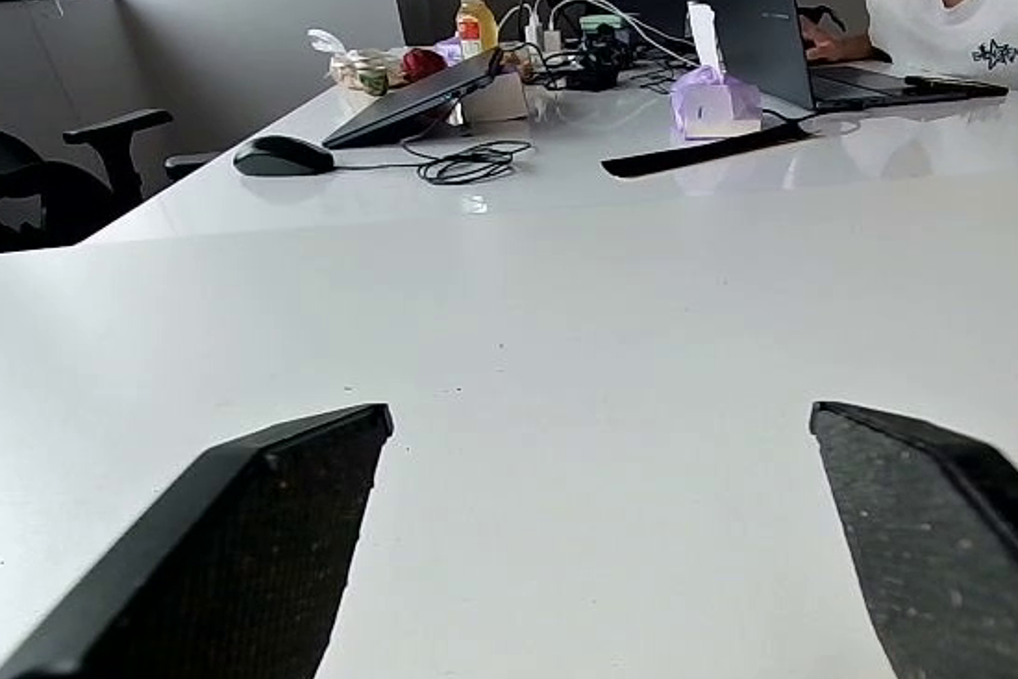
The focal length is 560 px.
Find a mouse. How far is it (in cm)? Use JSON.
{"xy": [273, 154], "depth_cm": 60.8}
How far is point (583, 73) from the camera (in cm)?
103.1
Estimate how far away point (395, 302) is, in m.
0.366
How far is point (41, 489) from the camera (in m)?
0.235
